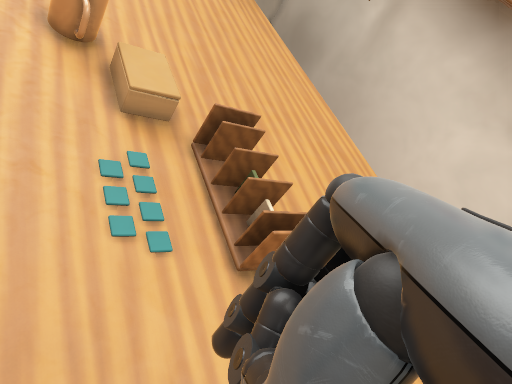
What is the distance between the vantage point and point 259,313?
13.8 centimetres

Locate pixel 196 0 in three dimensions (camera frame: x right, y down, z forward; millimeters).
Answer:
(-189, -609, 1175)

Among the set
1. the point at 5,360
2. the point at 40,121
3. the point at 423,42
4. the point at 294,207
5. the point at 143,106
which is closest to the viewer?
the point at 5,360

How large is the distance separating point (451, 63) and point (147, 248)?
72.61 inches

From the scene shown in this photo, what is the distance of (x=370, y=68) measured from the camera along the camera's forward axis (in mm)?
2156

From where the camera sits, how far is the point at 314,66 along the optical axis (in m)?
2.509

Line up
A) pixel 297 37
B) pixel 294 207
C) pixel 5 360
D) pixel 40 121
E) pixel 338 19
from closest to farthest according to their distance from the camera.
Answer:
pixel 5 360 → pixel 40 121 → pixel 294 207 → pixel 338 19 → pixel 297 37

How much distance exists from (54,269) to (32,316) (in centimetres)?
5.5

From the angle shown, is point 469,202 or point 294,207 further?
point 469,202

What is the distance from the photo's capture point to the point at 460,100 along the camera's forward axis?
174.9cm

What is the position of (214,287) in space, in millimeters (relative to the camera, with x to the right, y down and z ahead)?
(-56, 128, 496)

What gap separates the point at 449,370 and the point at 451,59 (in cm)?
207.5

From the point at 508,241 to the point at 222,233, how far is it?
511 mm

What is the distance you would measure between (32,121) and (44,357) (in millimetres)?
325

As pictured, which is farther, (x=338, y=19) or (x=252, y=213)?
(x=338, y=19)

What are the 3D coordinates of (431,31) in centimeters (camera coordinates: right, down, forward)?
(89.5, -81.8, 188.3)

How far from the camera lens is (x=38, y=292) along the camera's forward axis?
1.235 feet

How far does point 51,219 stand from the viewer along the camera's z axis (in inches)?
17.13

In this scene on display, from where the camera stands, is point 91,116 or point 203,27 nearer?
point 91,116

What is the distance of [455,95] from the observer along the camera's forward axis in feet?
5.803

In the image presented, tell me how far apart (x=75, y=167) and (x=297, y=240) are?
0.448 meters

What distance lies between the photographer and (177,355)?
0.410 metres

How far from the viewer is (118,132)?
0.591 metres
